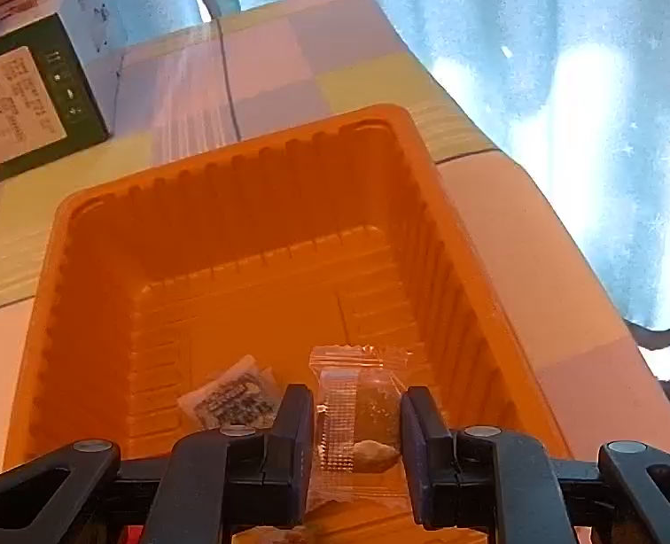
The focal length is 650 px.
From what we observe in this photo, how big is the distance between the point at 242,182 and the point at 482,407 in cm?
20.4

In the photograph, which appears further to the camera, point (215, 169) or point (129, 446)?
point (215, 169)

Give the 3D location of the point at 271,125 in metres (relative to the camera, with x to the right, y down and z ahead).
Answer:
(-0.050, -0.115, 0.515)

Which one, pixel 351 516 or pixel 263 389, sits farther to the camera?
pixel 263 389

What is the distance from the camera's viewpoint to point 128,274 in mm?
402

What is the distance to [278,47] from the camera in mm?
632

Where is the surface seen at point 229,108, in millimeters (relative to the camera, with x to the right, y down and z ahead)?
(-91, -140, 556)

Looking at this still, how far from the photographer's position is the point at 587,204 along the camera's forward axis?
0.969m

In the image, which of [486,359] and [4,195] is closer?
[486,359]

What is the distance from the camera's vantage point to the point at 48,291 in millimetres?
327

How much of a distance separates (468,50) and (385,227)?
0.512 metres

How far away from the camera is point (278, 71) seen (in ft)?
1.939

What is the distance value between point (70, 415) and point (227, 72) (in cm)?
41.3

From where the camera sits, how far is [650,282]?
40.63 inches

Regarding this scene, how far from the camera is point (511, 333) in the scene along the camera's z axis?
246mm

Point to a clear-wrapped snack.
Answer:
(358,412)

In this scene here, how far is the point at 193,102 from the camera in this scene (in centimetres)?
58.2

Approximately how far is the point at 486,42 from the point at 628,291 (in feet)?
1.703
